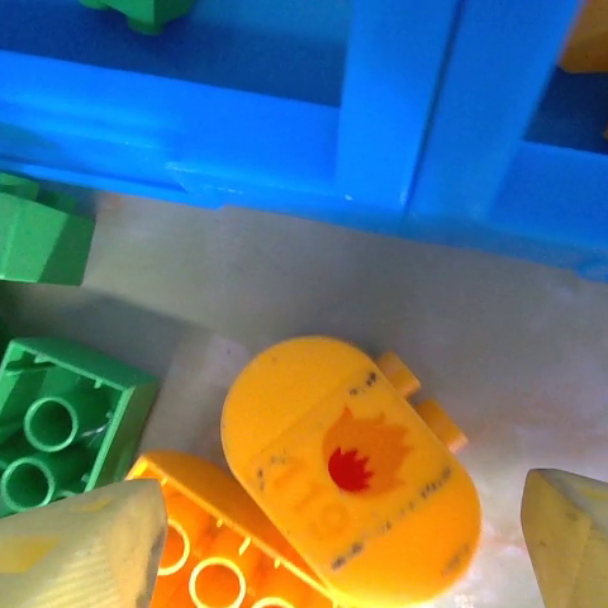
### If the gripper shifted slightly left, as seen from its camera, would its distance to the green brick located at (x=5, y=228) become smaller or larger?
smaller

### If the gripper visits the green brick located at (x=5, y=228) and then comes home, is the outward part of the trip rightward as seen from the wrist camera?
no

